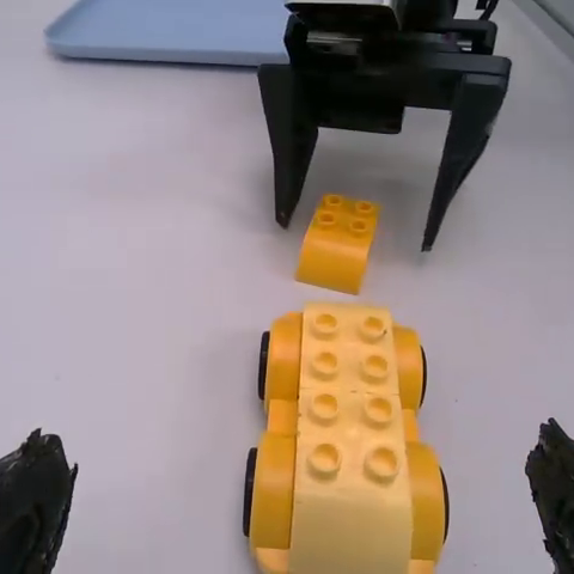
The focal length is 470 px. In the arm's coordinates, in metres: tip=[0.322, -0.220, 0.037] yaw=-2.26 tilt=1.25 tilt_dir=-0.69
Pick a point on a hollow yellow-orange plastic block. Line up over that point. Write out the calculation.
Hollow yellow-orange plastic block: at (342, 227)
Where the gripper would land: (294, 527)
Offset right in the picture ~ 0.025 m
Offset up in the picture ~ 0.141 m
Picture right, in the arm's axes = (cos(yaw), sin(yaw)) = (cos(-2.26), sin(-2.26)) = (-0.636, -0.772)
Picture up, in the arm's axes = (-sin(yaw), cos(yaw)) = (0.772, -0.636)
Move = offset right * picture right + offset up * picture up = 0.025 * (-0.636, -0.772) + 0.141 * (0.772, -0.636) = (0.093, -0.109) m
Goal = tip + move = (0.322, -0.220) + (0.093, -0.109) = (0.415, -0.329) m
Length of the move = sqrt(0.093**2 + (-0.109)**2) = 0.143 m
Already lined up (within 0.02 m)? 0.143 >= 0.02, so no
